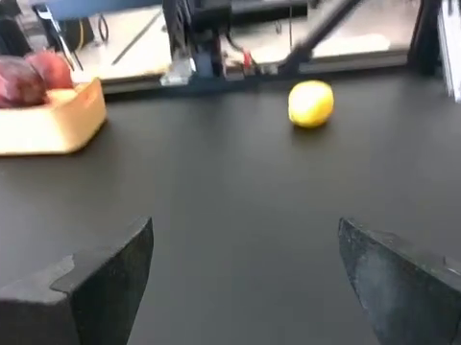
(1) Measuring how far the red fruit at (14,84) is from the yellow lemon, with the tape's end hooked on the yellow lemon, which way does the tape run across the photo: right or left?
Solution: left
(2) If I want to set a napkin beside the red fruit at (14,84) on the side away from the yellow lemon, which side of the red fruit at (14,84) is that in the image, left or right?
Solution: left
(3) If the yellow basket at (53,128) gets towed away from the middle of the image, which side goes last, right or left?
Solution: right
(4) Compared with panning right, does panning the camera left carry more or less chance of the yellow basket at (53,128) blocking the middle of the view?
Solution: more
